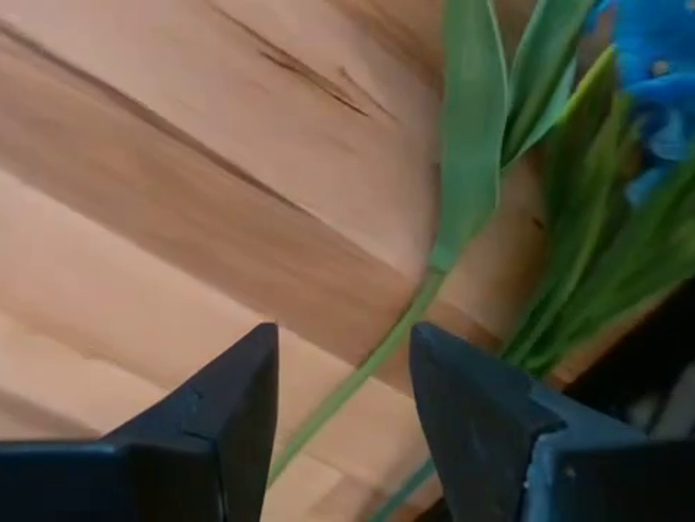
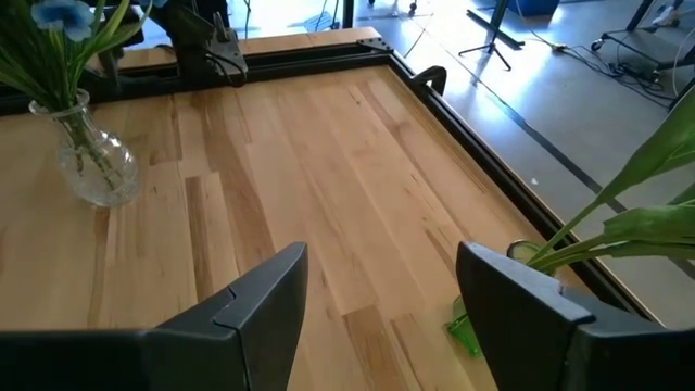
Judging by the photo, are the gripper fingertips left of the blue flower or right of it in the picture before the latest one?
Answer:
left
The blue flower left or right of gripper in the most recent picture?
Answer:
left
